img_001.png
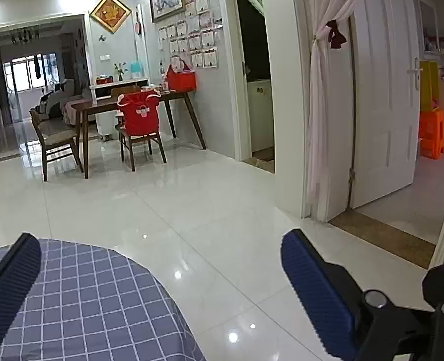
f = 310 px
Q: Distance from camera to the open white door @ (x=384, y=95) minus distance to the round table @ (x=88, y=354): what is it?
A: 148 cm
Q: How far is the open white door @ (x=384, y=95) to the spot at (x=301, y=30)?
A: 75 cm
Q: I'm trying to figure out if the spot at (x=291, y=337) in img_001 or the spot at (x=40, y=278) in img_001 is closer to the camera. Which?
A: the spot at (x=40, y=278) in img_001
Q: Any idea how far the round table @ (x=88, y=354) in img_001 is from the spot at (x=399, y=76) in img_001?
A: 228 cm
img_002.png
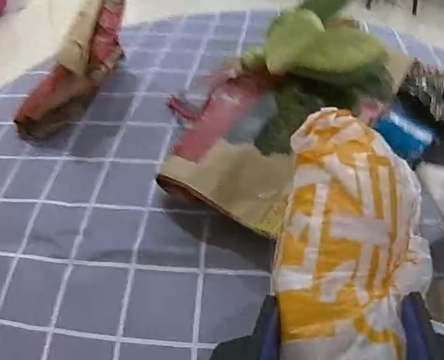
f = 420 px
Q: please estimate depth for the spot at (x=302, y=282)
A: 12 cm
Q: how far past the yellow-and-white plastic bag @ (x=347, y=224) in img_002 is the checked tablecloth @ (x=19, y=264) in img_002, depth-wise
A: 8 cm
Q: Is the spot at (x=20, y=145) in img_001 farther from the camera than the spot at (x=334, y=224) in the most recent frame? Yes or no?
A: yes
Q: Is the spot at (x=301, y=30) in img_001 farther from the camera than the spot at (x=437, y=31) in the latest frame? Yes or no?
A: no
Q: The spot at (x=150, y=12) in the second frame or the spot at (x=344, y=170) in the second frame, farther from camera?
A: the spot at (x=150, y=12) in the second frame
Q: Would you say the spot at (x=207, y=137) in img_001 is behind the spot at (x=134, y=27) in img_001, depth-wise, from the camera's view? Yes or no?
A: no
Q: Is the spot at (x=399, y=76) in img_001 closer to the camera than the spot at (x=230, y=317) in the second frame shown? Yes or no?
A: no
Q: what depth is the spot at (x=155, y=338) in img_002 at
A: 17 cm
